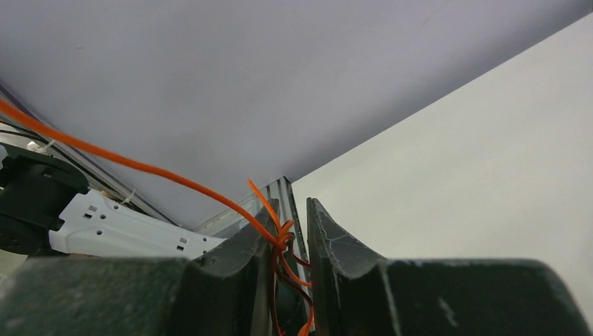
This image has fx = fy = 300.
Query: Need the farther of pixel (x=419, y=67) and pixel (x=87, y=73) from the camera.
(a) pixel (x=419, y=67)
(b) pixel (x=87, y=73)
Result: a
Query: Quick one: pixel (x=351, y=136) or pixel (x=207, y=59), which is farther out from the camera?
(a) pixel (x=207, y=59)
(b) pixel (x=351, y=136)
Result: b
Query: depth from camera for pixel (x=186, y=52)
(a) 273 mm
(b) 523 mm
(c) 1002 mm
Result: b
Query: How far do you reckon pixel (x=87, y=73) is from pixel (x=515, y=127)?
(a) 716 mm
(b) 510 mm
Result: a
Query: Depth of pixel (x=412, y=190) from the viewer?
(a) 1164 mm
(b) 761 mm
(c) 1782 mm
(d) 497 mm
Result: d
